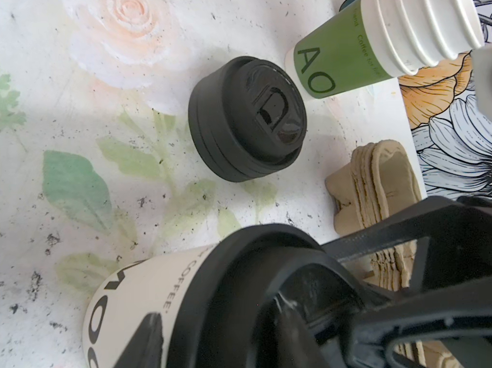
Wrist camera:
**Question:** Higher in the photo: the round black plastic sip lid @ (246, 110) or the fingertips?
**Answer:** The round black plastic sip lid @ (246, 110).

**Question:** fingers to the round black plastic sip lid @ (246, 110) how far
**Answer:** Around 0.148 m.

